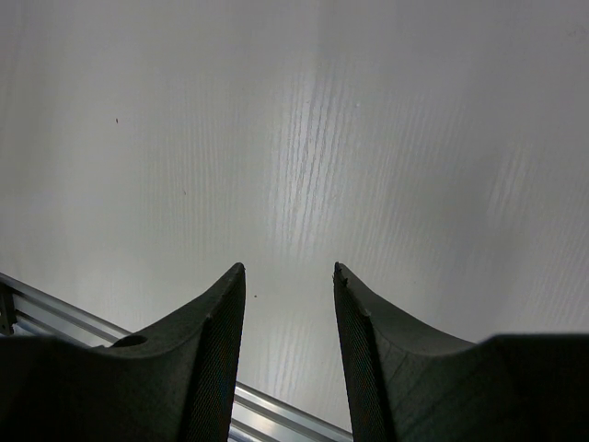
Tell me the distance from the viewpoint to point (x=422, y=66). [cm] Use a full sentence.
Looking through the camera, point (x=422, y=66) is about 19.0 cm away.
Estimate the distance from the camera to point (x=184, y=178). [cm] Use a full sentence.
The image puts point (x=184, y=178) at a depth of 27.6 cm.
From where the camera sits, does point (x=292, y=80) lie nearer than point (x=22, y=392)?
No.
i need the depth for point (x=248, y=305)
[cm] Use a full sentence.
Point (x=248, y=305) has a depth from the camera of 28.6 cm.
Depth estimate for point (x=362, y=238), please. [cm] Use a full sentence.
From where the picture was taken, point (x=362, y=238) is about 23.1 cm away.
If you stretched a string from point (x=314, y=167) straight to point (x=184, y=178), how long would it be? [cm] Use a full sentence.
The 3D distance between point (x=314, y=167) and point (x=184, y=178) comes to 10.7 cm.
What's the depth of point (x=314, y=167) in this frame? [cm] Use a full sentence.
The depth at point (x=314, y=167) is 23.1 cm.
